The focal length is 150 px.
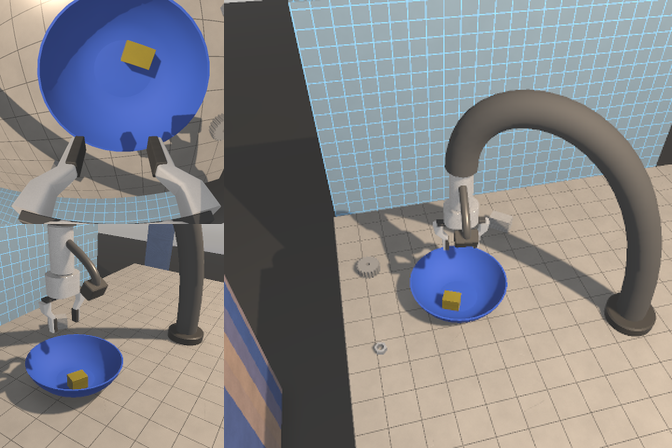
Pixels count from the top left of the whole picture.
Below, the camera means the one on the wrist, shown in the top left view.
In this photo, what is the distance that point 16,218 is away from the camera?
0.445 meters

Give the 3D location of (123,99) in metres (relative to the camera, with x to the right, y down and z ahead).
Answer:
(0.015, -0.017, 0.199)

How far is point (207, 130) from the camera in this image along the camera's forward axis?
222 millimetres

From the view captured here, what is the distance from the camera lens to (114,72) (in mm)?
183

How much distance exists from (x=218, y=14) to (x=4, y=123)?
40.6 cm

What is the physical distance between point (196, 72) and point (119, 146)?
0.129 meters

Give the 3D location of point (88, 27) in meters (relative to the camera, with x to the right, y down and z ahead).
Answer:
(-0.027, -0.095, 0.147)

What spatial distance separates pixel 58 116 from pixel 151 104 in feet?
0.392

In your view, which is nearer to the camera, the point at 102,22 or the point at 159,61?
the point at 102,22

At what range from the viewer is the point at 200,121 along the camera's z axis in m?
0.213

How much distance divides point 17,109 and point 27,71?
0.073 meters

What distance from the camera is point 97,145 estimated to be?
0.177 meters

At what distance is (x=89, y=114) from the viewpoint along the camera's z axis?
193 millimetres

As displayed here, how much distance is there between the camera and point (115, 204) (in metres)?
0.502

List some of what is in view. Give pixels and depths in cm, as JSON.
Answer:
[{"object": "bowl", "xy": [116, 87], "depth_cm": 19.2}, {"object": "gear", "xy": [221, 127], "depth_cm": 19.6}, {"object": "block", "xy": [137, 54], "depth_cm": 14.5}]

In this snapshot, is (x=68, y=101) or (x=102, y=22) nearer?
(x=102, y=22)

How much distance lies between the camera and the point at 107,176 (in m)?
0.282
